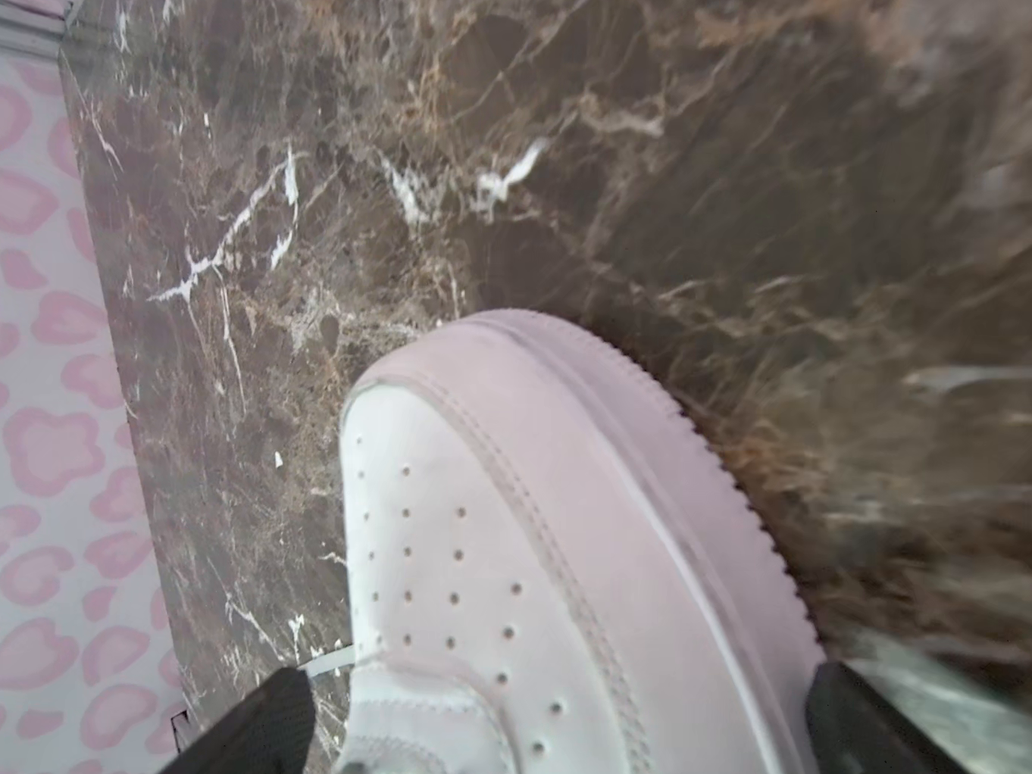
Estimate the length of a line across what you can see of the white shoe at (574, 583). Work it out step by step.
Physical size ≈ 10.1 cm
Edges: (349, 583), (792, 583)
Apparent size = 792 - 349 = 443 px
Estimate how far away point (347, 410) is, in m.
0.13
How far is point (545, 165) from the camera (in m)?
0.14
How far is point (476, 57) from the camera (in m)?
0.14
